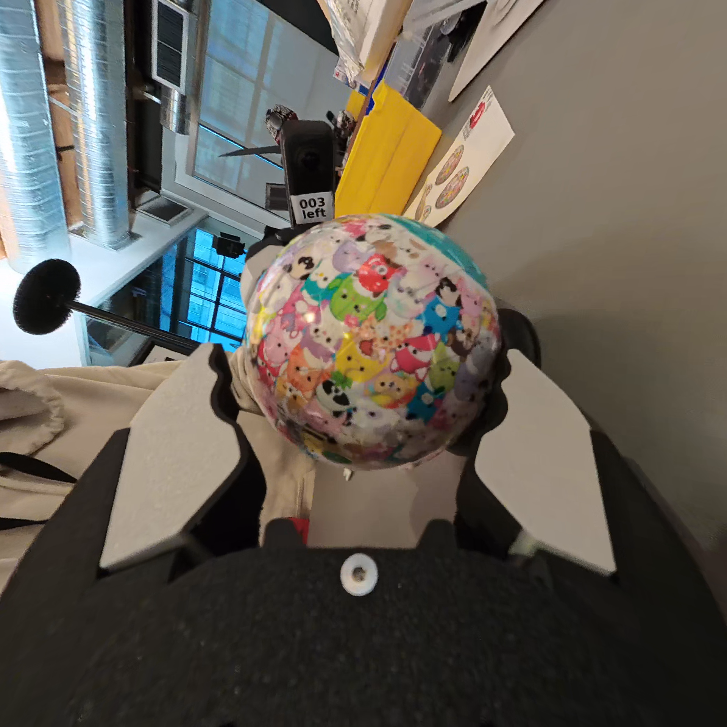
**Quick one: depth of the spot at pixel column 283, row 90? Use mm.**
Looks like 4051 millimetres.

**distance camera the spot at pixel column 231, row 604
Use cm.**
About 4.5 centimetres from the camera.

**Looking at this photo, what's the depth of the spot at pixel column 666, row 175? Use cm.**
Somewhere near 12.2 centimetres.

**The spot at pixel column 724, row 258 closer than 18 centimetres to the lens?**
yes

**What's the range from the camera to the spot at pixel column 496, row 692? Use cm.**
I'd say 3.8 centimetres.

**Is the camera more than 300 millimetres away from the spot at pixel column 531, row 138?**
no

